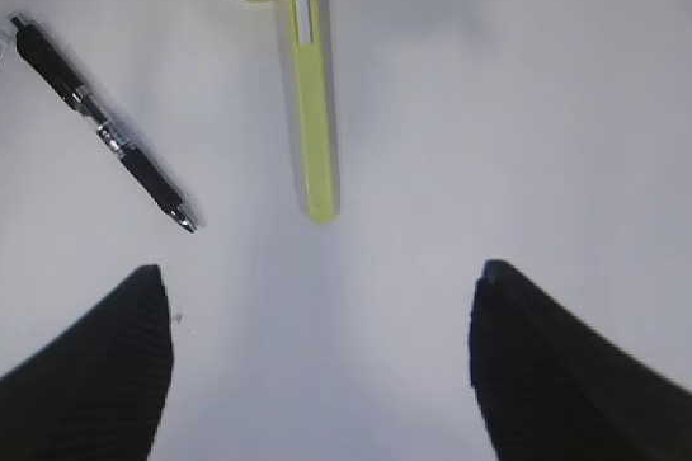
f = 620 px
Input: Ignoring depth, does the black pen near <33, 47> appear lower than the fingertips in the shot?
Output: No.
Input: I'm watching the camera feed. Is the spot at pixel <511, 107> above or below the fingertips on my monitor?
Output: The spot at pixel <511, 107> appears above the fingertips in the image.
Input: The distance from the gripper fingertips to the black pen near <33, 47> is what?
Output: It measures 26.9 cm.
